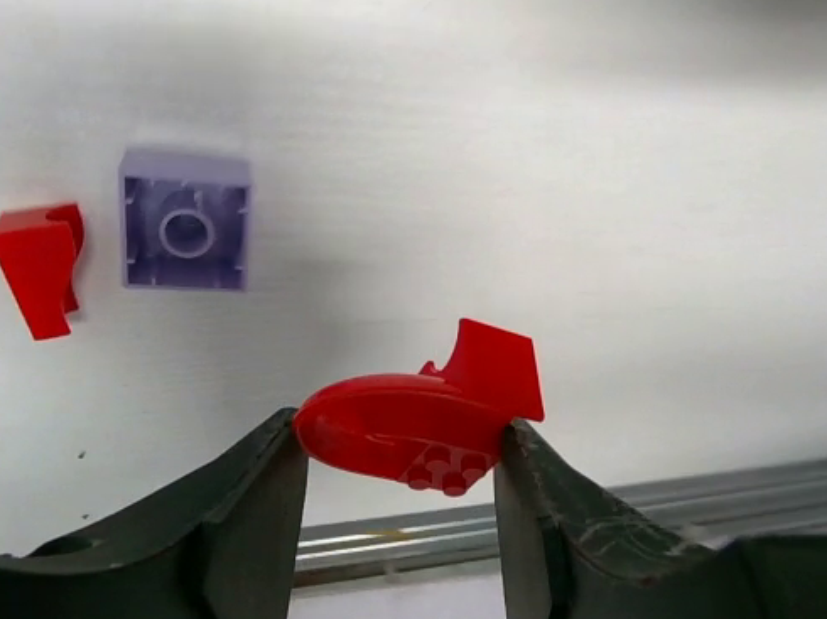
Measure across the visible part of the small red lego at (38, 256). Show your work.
Physical span ~ 3.5 cm
Endpoints: (32, 210), (49, 337)
Apparent span = sqrt((49 - 32)**2 + (337 - 210)**2) = 128 px
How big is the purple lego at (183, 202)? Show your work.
Physical span ~ 3.6 cm
Endpoints: (180, 288), (186, 153)
Apparent span = sqrt((186 - 180)**2 + (288 - 153)**2) = 135 px
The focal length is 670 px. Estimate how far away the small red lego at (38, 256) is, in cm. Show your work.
Depth = focal length * physical span / apparent span = 670 * 3.5 / 128 = 18.3 cm
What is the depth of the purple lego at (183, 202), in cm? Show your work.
Depth = focal length * physical span / apparent span = 670 * 3.6 / 135 = 17.9 cm
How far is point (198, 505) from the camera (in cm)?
9.0
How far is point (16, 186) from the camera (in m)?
0.175
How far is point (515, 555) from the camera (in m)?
0.112
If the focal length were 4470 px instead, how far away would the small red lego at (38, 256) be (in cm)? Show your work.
Depth = focal length * physical span / apparent span = 4470 * 3.5 / 128 = 122.2 cm
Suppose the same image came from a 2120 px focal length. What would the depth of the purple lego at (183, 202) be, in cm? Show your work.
Depth = focal length * physical span / apparent span = 2120 * 3.6 / 135 = 56.5 cm
